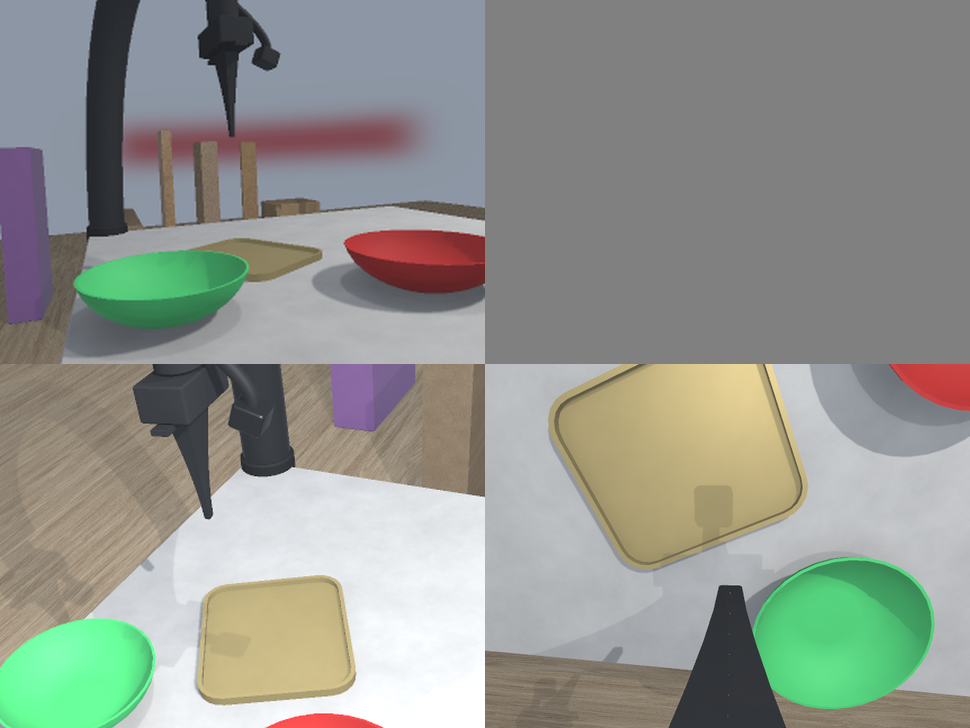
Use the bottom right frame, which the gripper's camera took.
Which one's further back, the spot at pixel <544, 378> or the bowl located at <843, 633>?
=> The bowl located at <843, 633> is more distant.
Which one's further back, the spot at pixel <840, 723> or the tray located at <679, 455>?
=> The spot at pixel <840, 723> is more distant.
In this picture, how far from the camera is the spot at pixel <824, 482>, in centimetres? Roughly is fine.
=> Depth: 29 cm.
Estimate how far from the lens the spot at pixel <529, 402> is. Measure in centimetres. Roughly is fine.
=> 27 cm or so.
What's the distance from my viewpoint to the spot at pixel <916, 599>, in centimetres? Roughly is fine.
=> It's about 30 cm away.
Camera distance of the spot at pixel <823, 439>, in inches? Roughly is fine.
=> The camera is 11 in from the spot at pixel <823, 439>.
